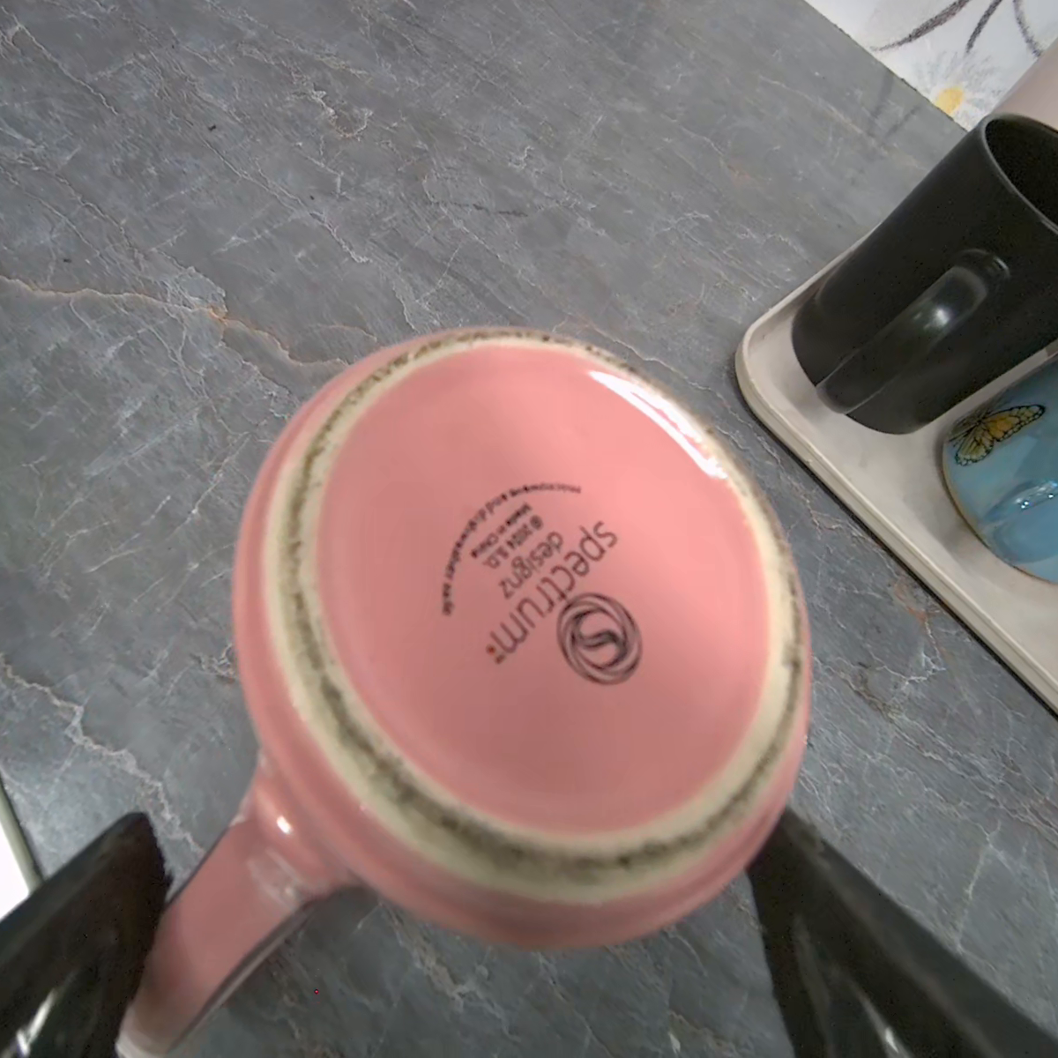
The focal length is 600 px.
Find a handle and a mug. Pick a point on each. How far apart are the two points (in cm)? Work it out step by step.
Handle: pixel (958, 292), depth ≈ 21.1 cm
Mug: pixel (524, 633), depth ≈ 7.9 cm
Offset in the image plane ≈ 19.2 cm
Depth offset = 21.1 − 7.9 = 13.2 cm
Total distance = √(offset in the image plane² + depth offset²) = √(19.2² + 13.2²) = 23.3 cm
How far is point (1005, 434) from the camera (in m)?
0.251
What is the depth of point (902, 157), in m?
0.440
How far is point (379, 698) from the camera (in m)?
0.068
